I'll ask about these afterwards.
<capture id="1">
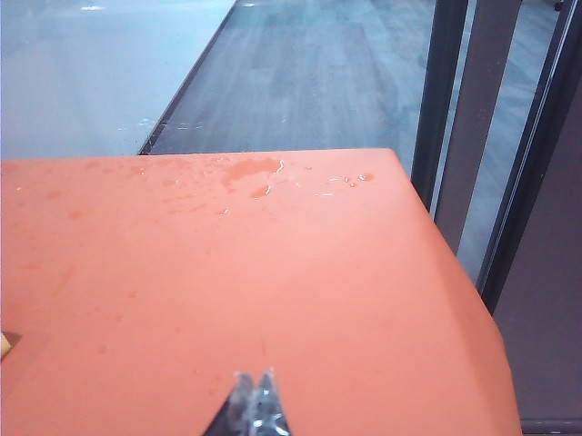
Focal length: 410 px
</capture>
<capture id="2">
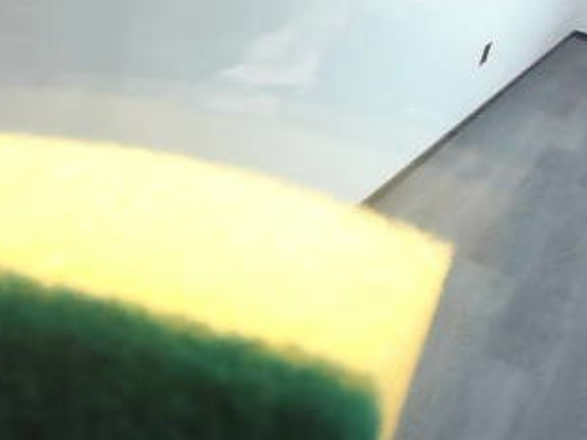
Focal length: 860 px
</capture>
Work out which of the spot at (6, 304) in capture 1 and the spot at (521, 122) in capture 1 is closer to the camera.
the spot at (6, 304) in capture 1
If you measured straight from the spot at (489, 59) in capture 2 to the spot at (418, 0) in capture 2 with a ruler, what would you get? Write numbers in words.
one hundred thirty-seven centimetres
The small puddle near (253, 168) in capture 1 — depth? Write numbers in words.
forty-six centimetres
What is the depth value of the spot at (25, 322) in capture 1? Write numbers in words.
thirty-one centimetres
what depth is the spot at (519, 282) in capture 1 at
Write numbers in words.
fifty-eight centimetres
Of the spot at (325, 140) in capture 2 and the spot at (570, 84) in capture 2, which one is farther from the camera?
the spot at (570, 84) in capture 2
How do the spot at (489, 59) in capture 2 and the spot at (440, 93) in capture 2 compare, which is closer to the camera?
the spot at (440, 93) in capture 2
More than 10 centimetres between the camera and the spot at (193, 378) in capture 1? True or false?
true
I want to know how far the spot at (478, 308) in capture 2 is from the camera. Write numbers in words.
two hundred thirty-eight centimetres
